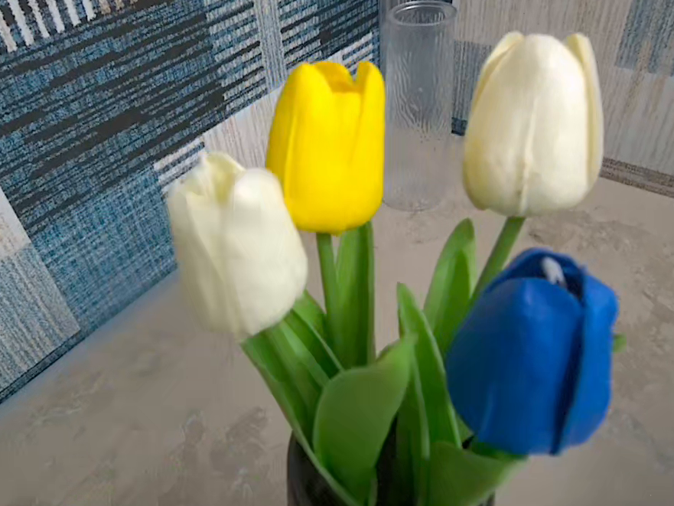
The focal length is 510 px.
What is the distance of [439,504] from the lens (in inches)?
5.92

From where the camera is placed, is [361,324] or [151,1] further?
[151,1]

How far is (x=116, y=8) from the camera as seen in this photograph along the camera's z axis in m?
0.457

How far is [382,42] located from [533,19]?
0.213 meters

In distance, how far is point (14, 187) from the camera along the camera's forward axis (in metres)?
0.434

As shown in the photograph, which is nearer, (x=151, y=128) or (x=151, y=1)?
(x=151, y=1)

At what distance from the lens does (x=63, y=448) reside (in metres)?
0.420

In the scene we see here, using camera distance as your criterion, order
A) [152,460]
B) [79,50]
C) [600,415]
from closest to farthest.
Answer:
[600,415] → [152,460] → [79,50]

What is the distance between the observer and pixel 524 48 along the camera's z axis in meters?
0.129

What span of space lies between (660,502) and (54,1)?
581mm

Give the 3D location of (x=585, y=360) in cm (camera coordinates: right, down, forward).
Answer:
(4.5, 1.8, 9.7)

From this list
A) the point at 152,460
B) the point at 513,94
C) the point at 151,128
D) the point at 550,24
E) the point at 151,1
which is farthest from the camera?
the point at 550,24

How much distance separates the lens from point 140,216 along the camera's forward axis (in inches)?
21.60

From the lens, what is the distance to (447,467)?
13.5cm

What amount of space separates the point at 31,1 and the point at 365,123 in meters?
0.395

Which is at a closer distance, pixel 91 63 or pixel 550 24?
pixel 91 63

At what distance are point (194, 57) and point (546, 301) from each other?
52.4 cm

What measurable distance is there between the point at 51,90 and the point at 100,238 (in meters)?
0.145

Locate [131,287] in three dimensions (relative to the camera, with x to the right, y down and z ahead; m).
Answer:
(-0.234, 0.036, 0.567)

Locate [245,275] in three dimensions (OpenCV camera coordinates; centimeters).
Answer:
(-2.0, 0.5, 11.0)

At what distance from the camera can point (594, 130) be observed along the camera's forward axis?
0.127 metres

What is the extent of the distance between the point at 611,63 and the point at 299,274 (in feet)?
2.139

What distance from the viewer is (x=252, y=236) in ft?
0.350
